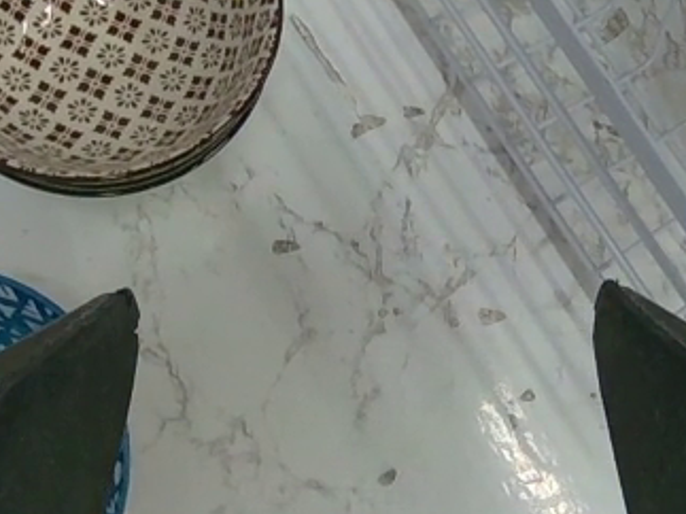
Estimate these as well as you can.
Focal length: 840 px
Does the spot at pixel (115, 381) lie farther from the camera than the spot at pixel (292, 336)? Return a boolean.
False
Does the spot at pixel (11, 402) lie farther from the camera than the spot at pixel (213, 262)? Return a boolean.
False
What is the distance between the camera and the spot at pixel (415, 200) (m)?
0.336
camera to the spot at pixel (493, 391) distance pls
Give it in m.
0.323
